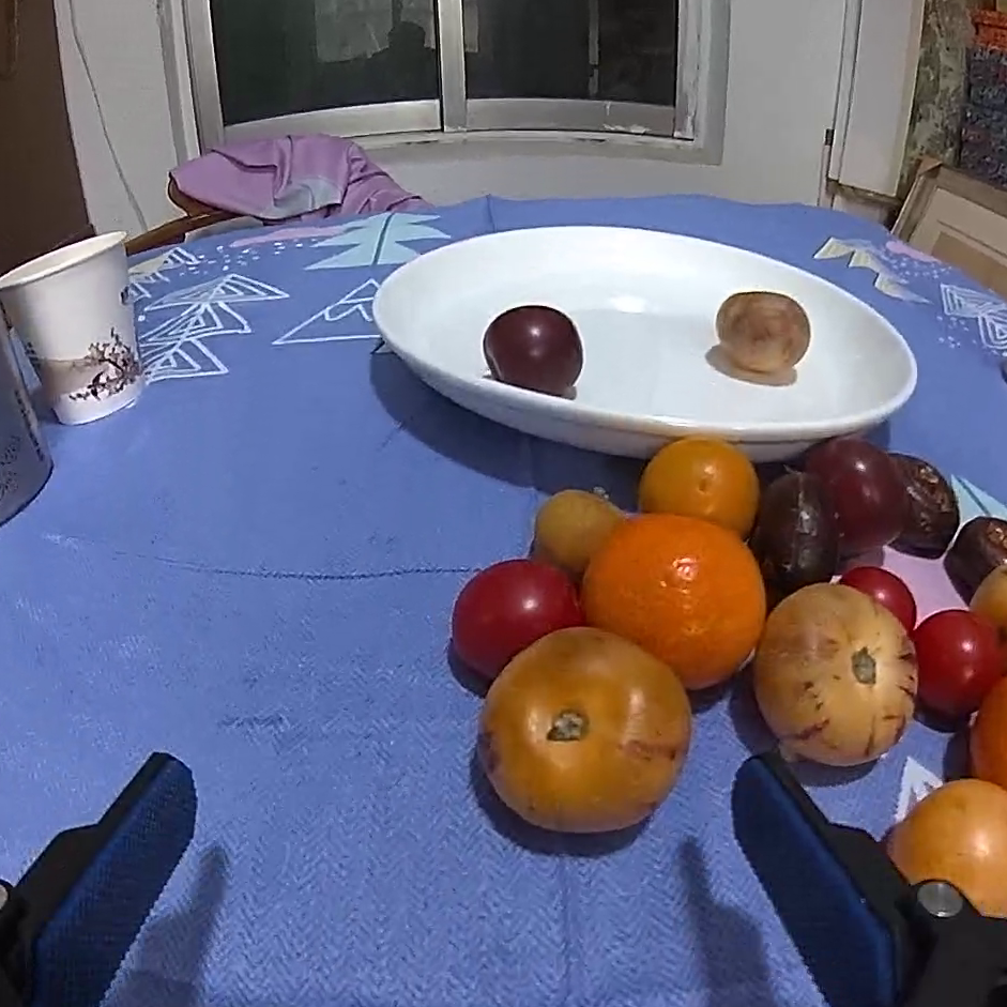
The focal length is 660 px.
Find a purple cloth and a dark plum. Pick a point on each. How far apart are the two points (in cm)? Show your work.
Purple cloth: at (289, 172), depth ≈ 91.2 cm
Dark plum: at (532, 349), depth ≈ 23.4 cm
Difference in the image plane ≈ 66.0 cm
Depth difference = 91.2 - 23.4 = 67.8 cm
Straight-line distance = sqrt(difference in the image plane^2 + depth difference^2) = sqrt(66.0^2 + 67.8^2) = 94.6 cm
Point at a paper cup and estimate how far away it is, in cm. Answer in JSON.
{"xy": [77, 329], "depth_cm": 25.4}
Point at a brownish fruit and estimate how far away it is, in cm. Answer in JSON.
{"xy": [761, 332], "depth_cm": 24.3}
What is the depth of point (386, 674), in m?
0.174
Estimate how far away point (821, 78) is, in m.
1.001
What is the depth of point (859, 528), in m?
0.176
